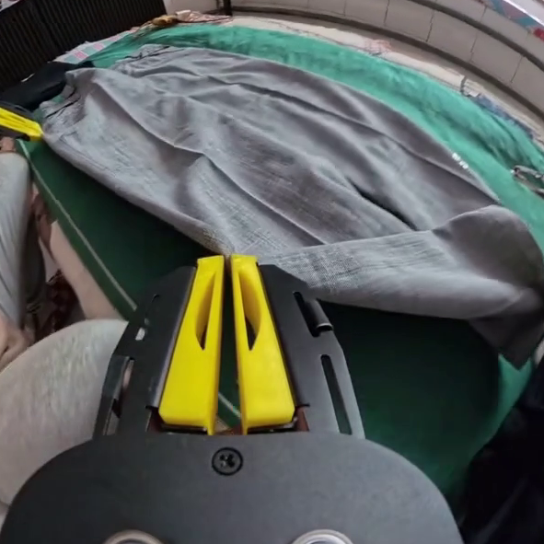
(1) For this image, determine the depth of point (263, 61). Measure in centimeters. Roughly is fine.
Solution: 50 cm
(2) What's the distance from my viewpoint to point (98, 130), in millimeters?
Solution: 398 mm
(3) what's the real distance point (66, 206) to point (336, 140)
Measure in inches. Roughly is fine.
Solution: 18 in
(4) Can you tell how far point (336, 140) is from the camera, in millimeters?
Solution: 373 mm
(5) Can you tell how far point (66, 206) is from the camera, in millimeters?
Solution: 337 mm
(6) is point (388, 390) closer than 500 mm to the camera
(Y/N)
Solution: Y
